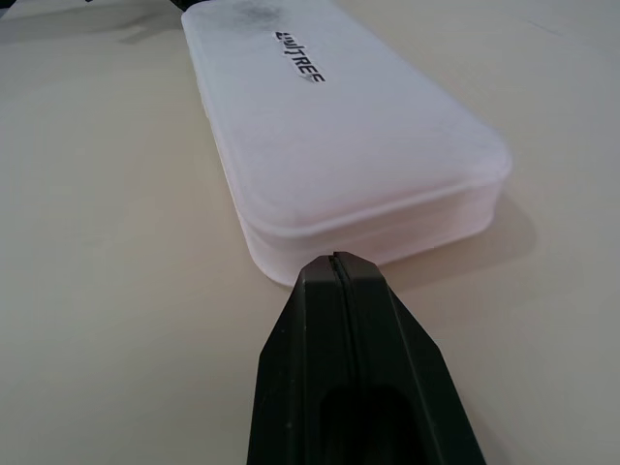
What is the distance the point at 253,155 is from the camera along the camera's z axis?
0.347 ft

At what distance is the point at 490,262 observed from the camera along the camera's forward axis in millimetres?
115

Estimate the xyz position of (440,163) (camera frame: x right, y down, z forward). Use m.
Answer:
(0.036, -0.018, 0.101)

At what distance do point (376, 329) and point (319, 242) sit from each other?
3.4cm

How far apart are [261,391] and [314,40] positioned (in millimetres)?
142

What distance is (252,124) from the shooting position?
11.6cm

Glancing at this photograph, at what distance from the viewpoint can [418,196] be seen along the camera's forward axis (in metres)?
0.097

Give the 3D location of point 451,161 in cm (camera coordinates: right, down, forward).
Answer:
(3.9, -1.9, 10.1)

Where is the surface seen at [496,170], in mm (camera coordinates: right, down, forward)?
(51, -16, 101)

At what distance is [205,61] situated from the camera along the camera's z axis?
0.149 meters

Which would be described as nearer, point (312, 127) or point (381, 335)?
point (381, 335)

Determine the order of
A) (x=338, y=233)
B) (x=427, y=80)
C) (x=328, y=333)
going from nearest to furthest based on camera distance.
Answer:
1. (x=328, y=333)
2. (x=338, y=233)
3. (x=427, y=80)

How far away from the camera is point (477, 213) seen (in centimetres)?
10.9

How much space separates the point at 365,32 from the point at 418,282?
11.2 centimetres

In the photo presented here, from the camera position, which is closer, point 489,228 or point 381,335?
point 381,335

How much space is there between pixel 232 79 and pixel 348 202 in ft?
0.243

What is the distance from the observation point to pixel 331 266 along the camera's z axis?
81mm

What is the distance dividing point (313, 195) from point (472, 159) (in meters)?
0.044

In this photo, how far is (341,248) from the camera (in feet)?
0.320

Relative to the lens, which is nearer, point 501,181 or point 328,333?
point 328,333

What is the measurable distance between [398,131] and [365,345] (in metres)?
0.070

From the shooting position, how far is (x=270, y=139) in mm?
110

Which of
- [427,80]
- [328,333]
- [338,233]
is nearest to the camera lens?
[328,333]
